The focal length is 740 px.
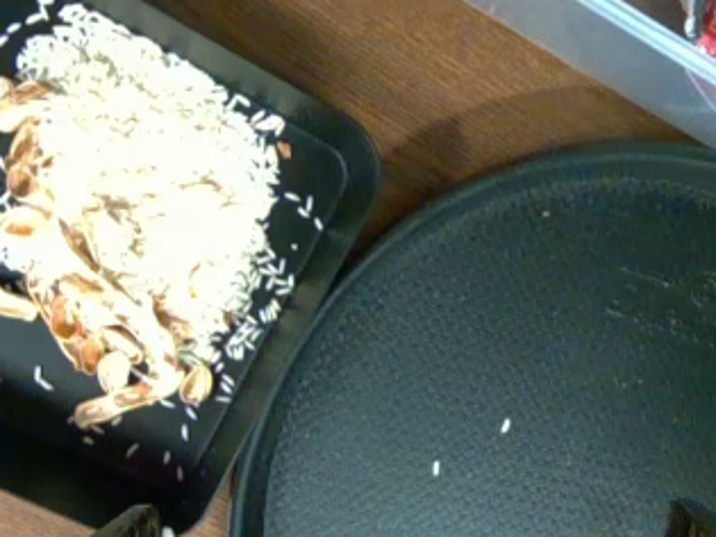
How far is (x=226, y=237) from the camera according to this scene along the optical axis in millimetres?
322

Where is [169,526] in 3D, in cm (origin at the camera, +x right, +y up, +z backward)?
(-8.0, -11.0, -31.9)

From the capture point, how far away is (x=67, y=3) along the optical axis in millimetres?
310

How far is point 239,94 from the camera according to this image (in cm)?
31.8

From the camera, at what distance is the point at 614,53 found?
0.285m

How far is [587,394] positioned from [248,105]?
0.669ft

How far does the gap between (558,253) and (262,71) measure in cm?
15.4

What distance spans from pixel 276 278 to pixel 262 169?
4.7 centimetres

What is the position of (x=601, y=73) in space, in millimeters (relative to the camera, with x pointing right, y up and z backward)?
(109, 87, -324)

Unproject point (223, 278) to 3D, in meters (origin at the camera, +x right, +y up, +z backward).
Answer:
(-0.057, -0.005, -0.323)

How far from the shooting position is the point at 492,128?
0.335 metres

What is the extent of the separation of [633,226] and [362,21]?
156 millimetres

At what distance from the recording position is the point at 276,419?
1.088 ft

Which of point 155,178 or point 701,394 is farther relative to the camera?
point 701,394

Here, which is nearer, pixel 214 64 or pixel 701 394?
pixel 214 64

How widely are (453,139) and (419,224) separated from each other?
0.043 m

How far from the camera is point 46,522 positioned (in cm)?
32.8

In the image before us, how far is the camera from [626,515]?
0.352 m

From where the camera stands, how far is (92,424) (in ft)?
1.061

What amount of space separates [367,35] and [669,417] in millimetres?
231
